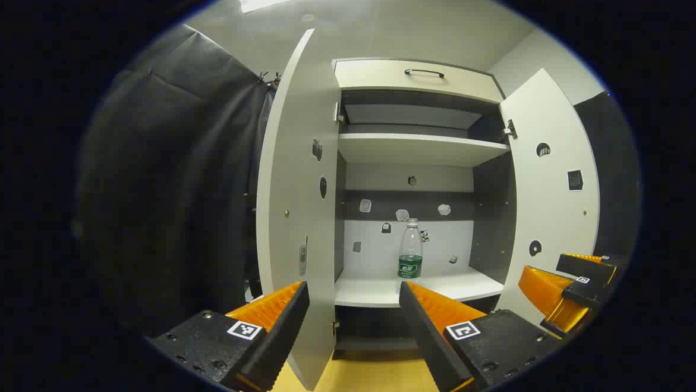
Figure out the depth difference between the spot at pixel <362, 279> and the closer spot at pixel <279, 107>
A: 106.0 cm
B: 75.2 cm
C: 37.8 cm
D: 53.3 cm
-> C
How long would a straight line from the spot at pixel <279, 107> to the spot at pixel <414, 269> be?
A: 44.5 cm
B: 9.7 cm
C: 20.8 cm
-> A
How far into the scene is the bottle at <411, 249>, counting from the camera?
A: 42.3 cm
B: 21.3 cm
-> A
